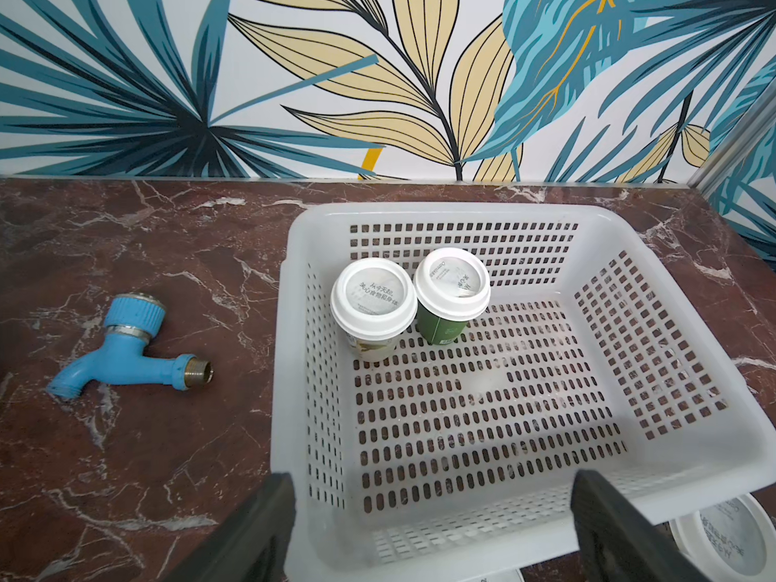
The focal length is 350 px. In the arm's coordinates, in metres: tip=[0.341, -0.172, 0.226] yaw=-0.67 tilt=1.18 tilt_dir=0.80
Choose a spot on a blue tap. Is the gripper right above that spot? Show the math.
Blue tap: pixel (125, 355)
Where the gripper would land: (376, 547)
Offset right in the image ≈ -0.209 m
Offset up in the image ≈ 0.122 m
Image right, in the arm's axes = (cos(yaw), sin(yaw)) = (cos(-0.67), sin(-0.67)) = (0.784, -0.621)
Image up, in the arm's axes = (-sin(yaw), cos(yaw)) = (0.621, 0.784)
Move = offset right × image right + offset up × image up = -0.209 × (0.784, -0.621) + 0.122 × (0.621, 0.784) = (-0.088, 0.225) m
Goal = tip + move = (0.341, -0.172) + (-0.088, 0.225) = (0.253, 0.053) m
Length of the move = √((-0.088)² + 0.225²) = 0.242 m
Lined up (within 0.02 m)? 0.242 ≥ 0.02, so no
